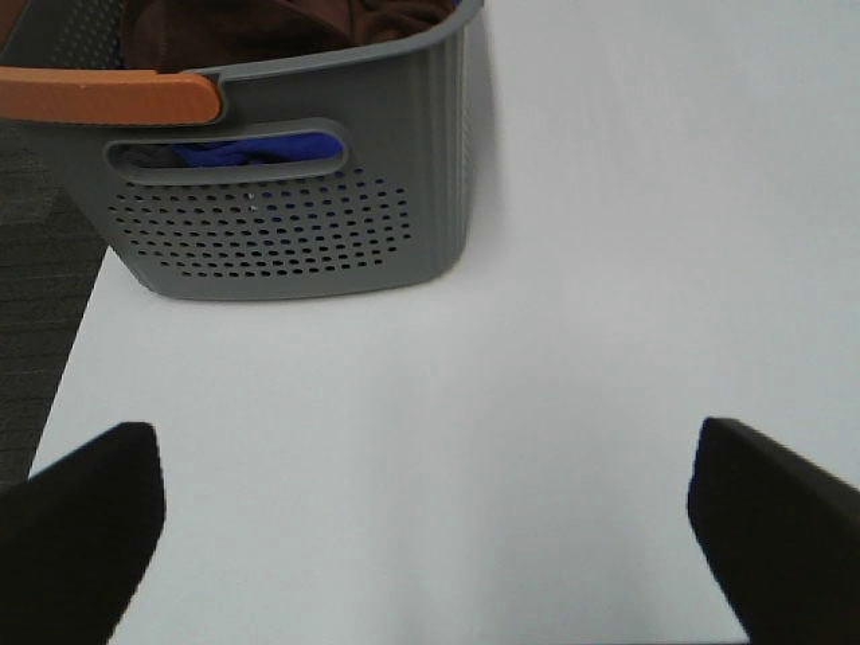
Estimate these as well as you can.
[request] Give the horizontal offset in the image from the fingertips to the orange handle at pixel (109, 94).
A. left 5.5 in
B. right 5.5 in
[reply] A
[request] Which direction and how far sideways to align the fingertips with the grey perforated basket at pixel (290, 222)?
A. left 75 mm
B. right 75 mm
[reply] A
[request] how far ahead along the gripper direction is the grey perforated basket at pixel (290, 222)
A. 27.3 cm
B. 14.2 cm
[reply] A
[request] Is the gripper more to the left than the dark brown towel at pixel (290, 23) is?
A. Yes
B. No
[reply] B
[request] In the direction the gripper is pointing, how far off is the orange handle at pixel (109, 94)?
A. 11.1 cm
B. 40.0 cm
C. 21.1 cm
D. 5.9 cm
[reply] C
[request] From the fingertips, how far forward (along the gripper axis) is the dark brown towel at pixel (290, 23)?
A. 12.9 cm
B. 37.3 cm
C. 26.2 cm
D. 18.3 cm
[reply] B
